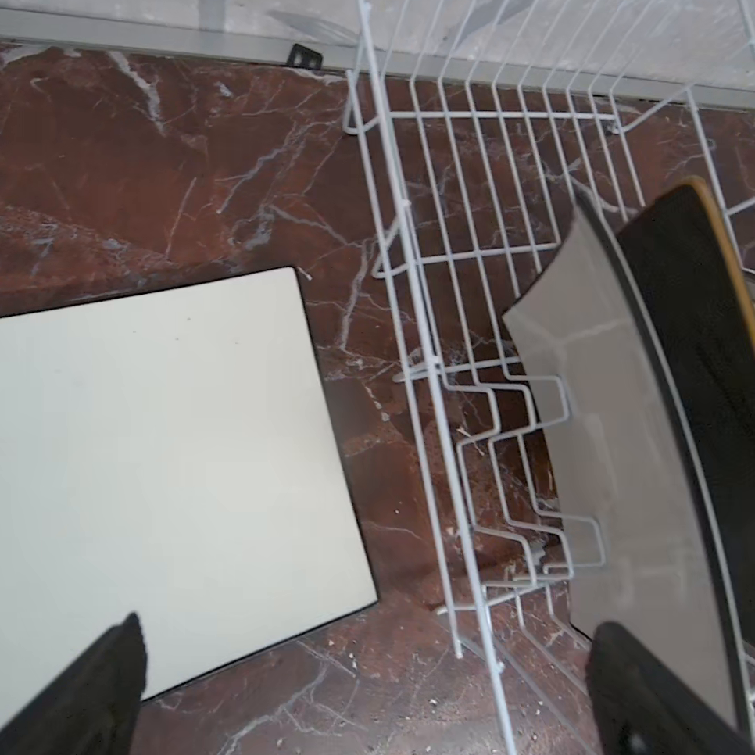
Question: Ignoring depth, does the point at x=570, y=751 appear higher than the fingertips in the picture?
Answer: No

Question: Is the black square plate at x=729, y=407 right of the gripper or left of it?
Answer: Right

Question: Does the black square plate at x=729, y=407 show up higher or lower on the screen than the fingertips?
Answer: Higher

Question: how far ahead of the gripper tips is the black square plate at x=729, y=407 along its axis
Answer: 5.0in

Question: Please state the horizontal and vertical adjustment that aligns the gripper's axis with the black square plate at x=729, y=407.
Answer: 6.2in right, 1.2in down

